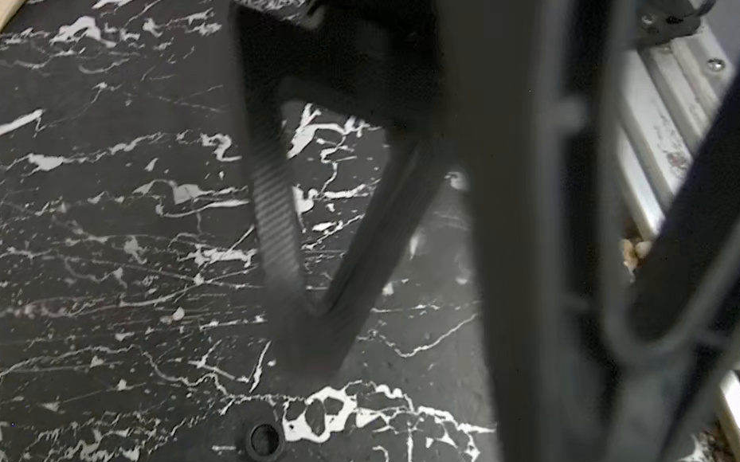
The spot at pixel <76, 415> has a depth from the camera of 26.6 cm.
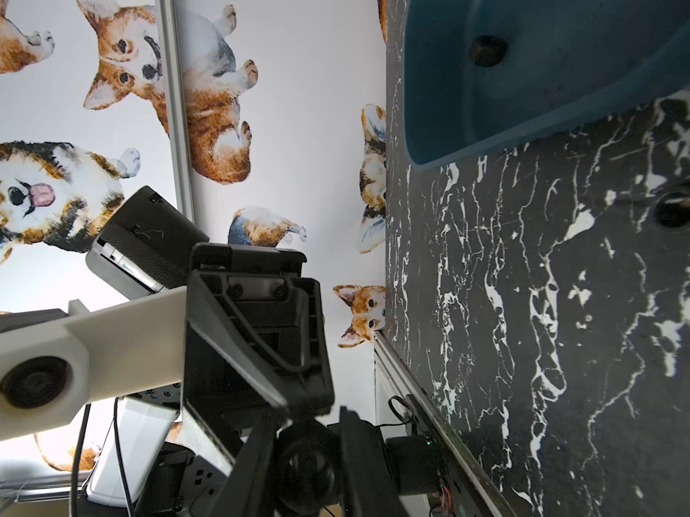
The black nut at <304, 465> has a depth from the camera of 8.4 cm.
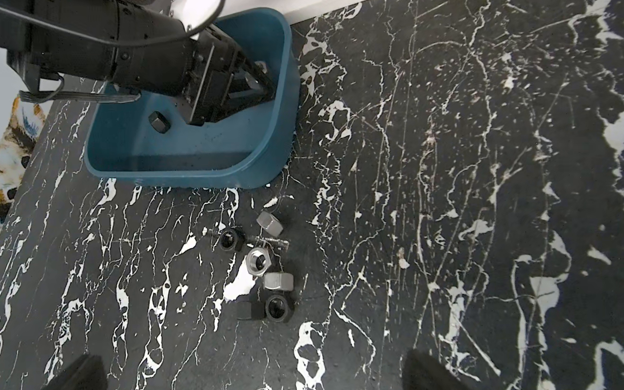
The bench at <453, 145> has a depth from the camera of 27.2 cm.
